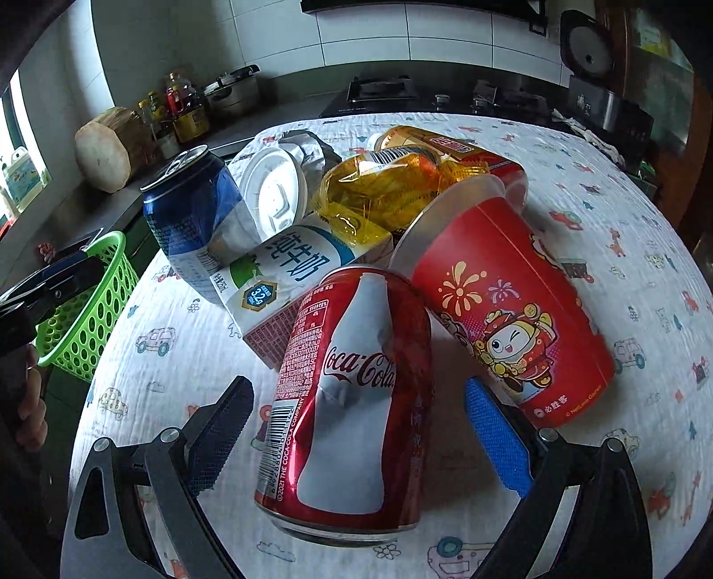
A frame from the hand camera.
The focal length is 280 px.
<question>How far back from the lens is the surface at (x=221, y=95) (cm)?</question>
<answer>~66.4 centimetres</answer>
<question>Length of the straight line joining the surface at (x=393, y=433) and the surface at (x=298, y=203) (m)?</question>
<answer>~0.174 metres</answer>
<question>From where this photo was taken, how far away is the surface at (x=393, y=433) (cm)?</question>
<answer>~8.3 centimetres</answer>
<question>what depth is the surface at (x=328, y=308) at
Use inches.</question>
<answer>~4.2 inches</answer>
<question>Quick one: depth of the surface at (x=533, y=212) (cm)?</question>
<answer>~23.0 centimetres</answer>
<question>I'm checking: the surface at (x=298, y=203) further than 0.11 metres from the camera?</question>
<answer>yep</answer>
